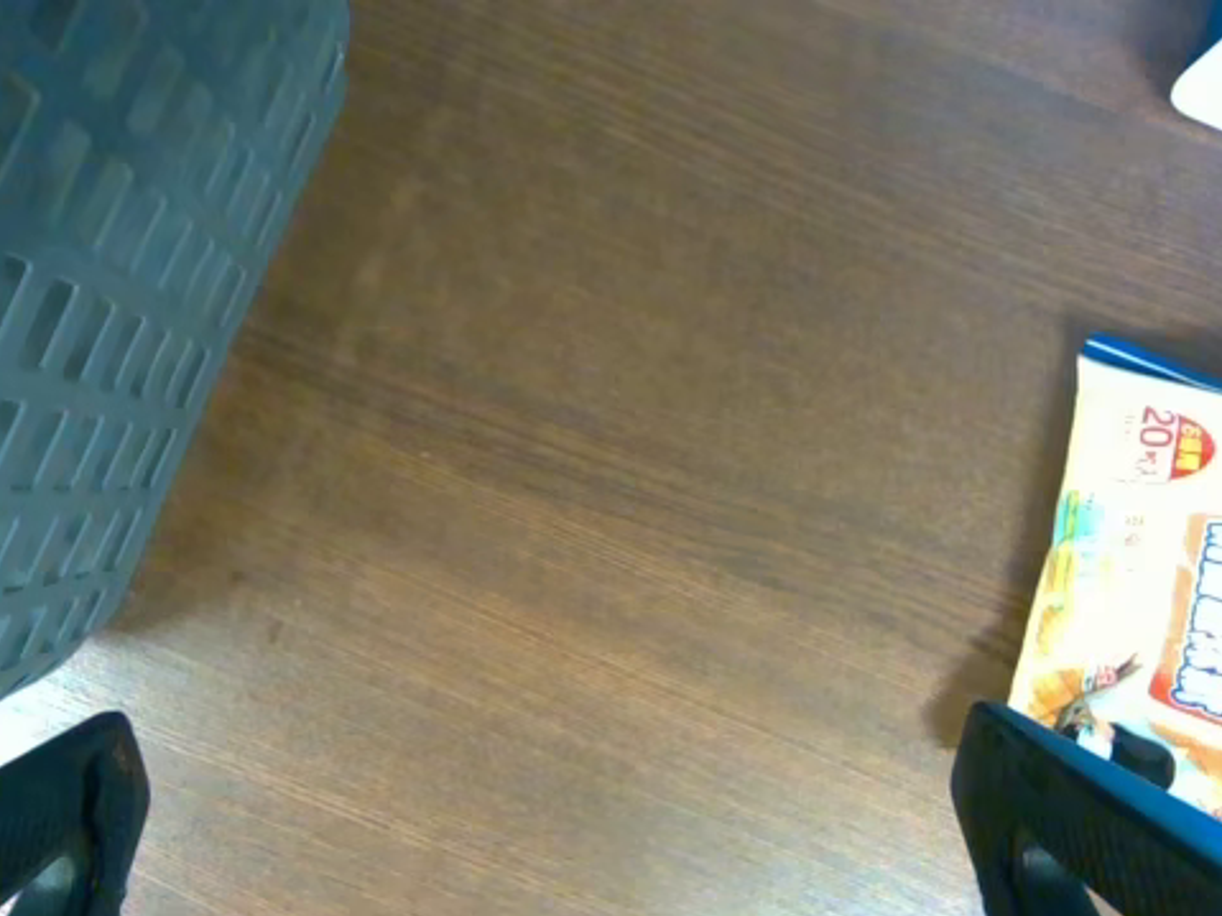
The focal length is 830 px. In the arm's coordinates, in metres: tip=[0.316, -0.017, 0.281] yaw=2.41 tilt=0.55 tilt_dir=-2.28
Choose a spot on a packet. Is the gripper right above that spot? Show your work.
Packet: at (1197, 639)
Spot straight below the gripper: (557, 592)
Error right in the picture ≈ 0.279 m
Error up in the picture ≈ -0.016 m
Picture right, in the arm's axes = (cos(yaw), sin(yaw)) = (cos(2.41), sin(2.41)) = (-0.744, 0.668)
Picture up, in the arm's axes = (-sin(yaw), cos(yaw)) = (-0.668, -0.744)
Move = error right × picture right + error up × picture up = 0.279 × (-0.744, 0.668) + (-0.016) × (-0.668, -0.744) = (-0.197, 0.198) m
New position = tip + move = (0.316, -0.017) + (-0.197, 0.198) = (0.119, 0.181) m
Length of the move = √((-0.197)² + 0.198²) = 0.279 m
Lined up (within 0.02 m)? 0.279 ≥ 0.02, so no
